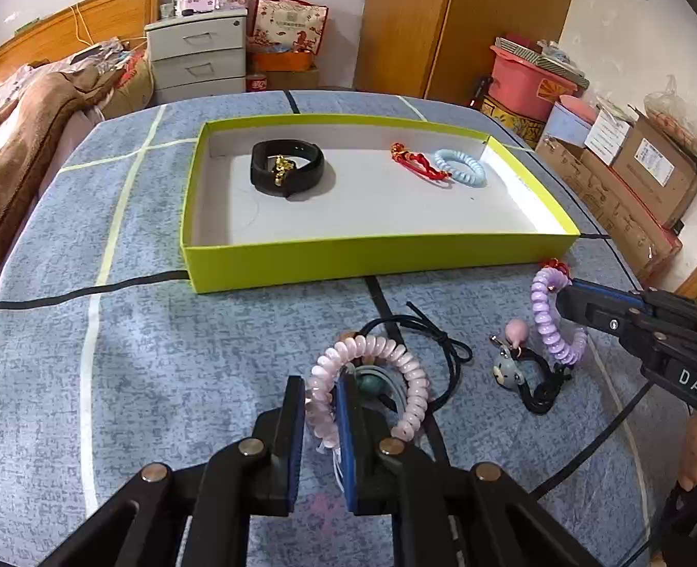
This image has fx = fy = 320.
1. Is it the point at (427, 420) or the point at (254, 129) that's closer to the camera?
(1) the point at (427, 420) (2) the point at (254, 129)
(1) the point at (427, 420)
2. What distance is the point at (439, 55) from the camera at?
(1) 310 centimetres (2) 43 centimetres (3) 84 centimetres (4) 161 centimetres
(3) 84 centimetres
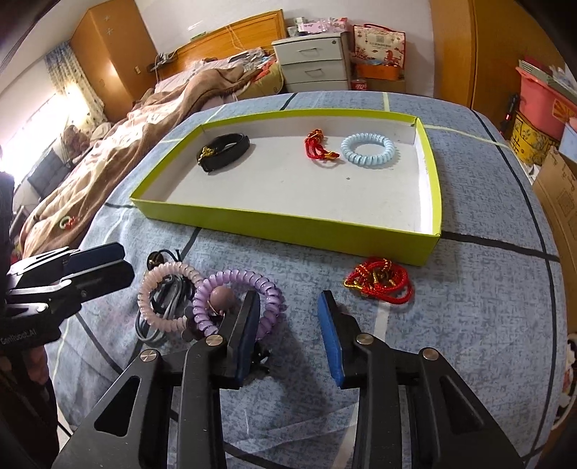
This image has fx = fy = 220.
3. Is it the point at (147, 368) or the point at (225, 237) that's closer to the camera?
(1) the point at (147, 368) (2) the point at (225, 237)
(1) the point at (147, 368)
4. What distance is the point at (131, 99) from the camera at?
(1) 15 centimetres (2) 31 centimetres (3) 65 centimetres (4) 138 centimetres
(4) 138 centimetres
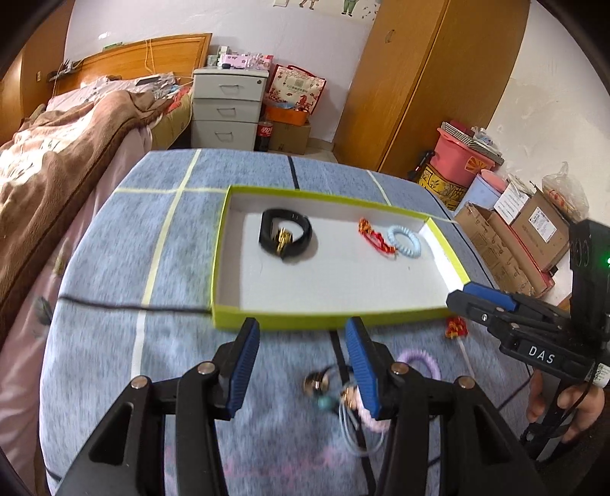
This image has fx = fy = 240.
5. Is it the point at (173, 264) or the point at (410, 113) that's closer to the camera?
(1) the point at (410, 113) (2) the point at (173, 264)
(2) the point at (173, 264)
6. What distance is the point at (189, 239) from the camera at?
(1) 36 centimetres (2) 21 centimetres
(2) 21 centimetres
